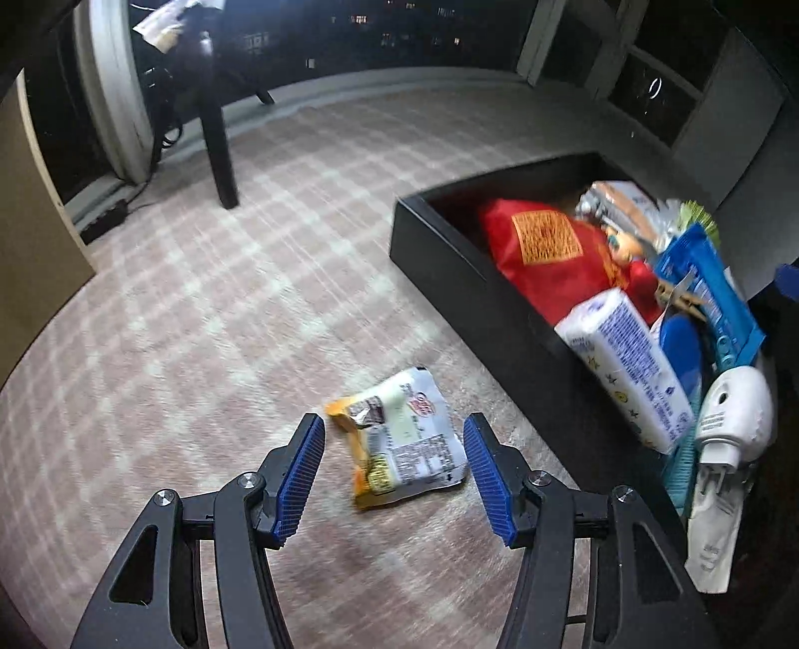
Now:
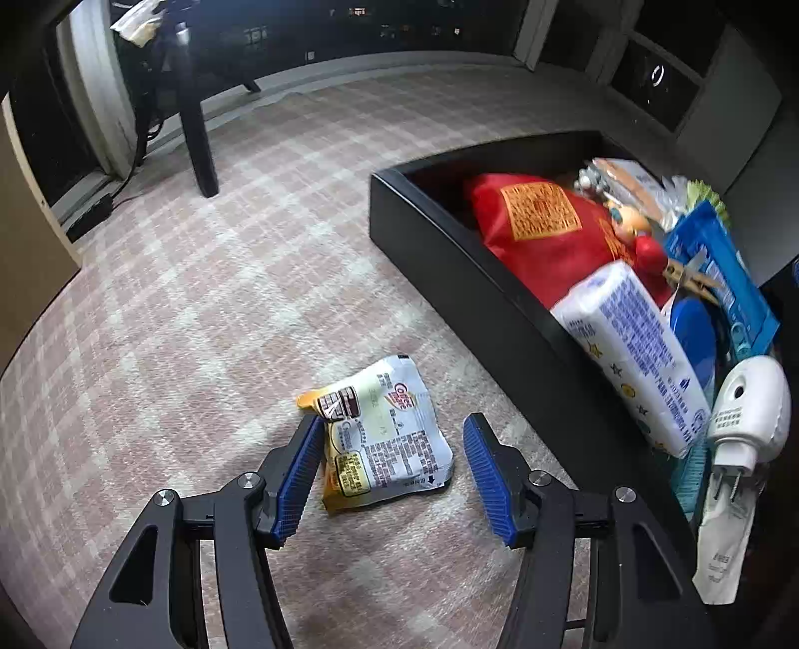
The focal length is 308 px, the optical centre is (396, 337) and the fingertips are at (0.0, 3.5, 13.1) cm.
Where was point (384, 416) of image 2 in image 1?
[407, 422]
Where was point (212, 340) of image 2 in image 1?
[242, 350]
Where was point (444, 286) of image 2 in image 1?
[459, 304]
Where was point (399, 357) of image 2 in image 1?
[418, 369]
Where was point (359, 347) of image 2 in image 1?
[384, 358]
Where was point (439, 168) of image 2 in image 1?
[457, 196]
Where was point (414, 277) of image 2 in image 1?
[430, 295]
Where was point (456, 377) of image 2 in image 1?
[470, 386]
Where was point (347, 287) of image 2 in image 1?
[371, 303]
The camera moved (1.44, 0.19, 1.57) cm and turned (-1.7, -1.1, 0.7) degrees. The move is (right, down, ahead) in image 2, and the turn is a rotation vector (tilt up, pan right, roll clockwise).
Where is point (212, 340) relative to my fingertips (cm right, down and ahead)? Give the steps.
In image 1: (242, 350)
Lens distortion: too large to triangulate
Estimated depth ≈ 14.0 cm
Right of the camera ≈ -9.6 cm
Down from the camera ≈ 0.2 cm
From the fingertips = (right, down, depth) - fingertips = (-9.6, 0.2, 14.0) - (0.0, 3.5, 13.1) = (-9.6, -3.3, 0.9) cm
Would the fingertips close on that exact spot? no
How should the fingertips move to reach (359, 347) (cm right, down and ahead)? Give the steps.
In image 1: (384, 358)
Lens distortion: small
With the camera's turn undone = (384, 358) rotated by (1.7, 1.1, -0.7) degrees = (390, 349)
Shift in x = 390 - 359 = 31 px
Pixels from centre = 390 - 396 = -6 px
Depth = (focal length · move right - pixels from centre · move ahead) / shift = (308 · 1.44 - (-6) · 1.57) / 31 = (443.52 - (-9.42)) / 31 = 452.94 / 31 = 14.6 cm
Right of the camera = (x - centre x) · depth / focal length = (359 - 396) · 14.6 / 308 = -1.8 cm
Down from the camera = (y - centre y) · depth / focal length = (347 - 337) · 14.6 / 308 = 0.5 cm
From the fingertips = (right, down, depth) - fingertips = (-1.8, 0.5, 14.6) - (0.0, 3.5, 13.1) = (-1.8, -3.0, 1.5) cm
Would the fingertips close on that exact spot? no
